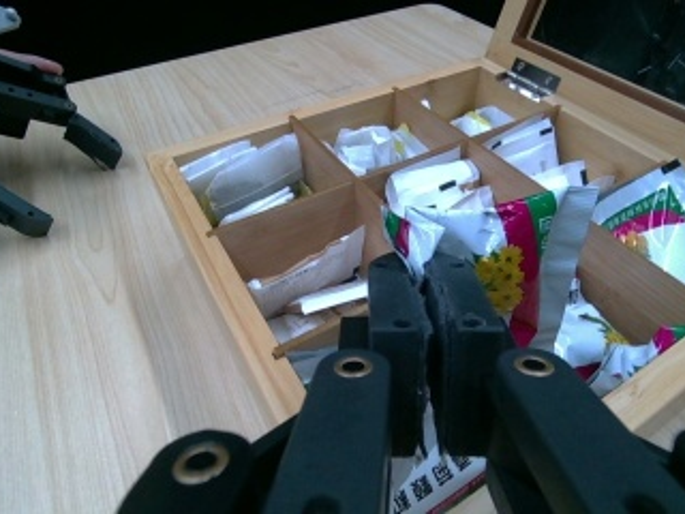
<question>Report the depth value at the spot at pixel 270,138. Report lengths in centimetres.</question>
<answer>26.1 centimetres</answer>
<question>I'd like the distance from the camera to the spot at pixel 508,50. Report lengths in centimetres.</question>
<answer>29.9 centimetres</answer>
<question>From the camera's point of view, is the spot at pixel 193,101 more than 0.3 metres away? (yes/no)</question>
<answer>Yes</answer>
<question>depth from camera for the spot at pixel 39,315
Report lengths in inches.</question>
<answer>10.7 inches</answer>
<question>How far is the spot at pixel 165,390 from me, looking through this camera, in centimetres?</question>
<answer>23.3 centimetres</answer>
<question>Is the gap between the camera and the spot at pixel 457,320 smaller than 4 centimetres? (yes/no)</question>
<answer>No</answer>
